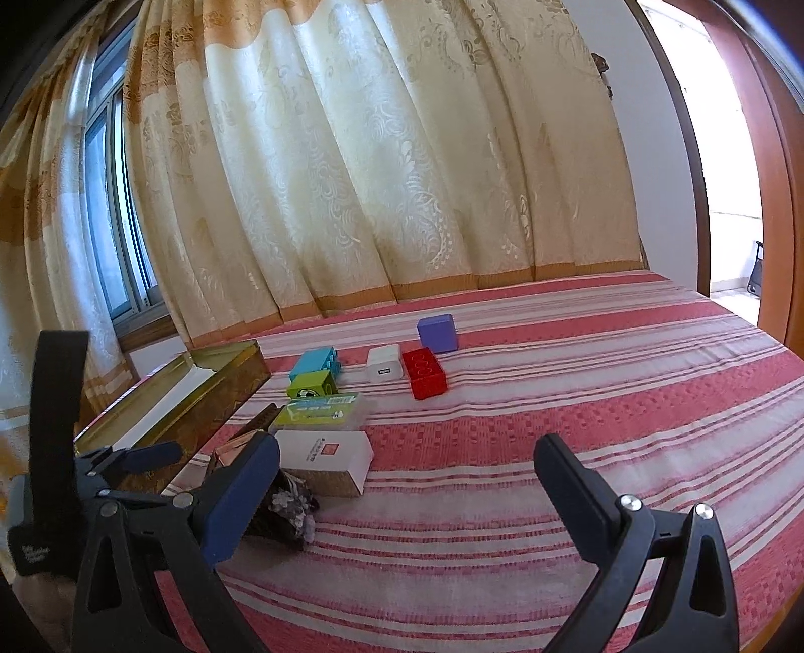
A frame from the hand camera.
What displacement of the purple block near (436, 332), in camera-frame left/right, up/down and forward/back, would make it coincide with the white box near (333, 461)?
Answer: Left 0.082 metres, down 0.090 metres, back 0.157 metres
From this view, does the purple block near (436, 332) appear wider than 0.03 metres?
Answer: Yes
